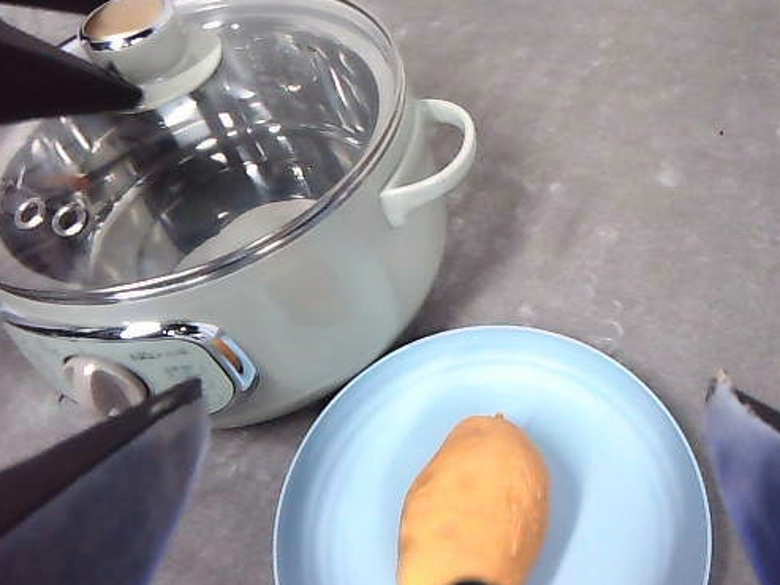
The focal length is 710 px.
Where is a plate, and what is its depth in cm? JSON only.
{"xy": [624, 563], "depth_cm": 32.5}
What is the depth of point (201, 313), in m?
0.311
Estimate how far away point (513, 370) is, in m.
0.391
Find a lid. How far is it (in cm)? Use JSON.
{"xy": [272, 84], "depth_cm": 43.7}
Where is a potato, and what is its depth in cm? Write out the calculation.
Pixel: (475, 506)
Edges: (473, 418), (473, 579)
Size in the image = 579 − 418 = 161 px
Physical size ≈ 7.1 cm
Distance from the camera = focal length × physical size / size in the image = 710 × 7.1 / 161 = 31.3 cm
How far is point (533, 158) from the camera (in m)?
0.508
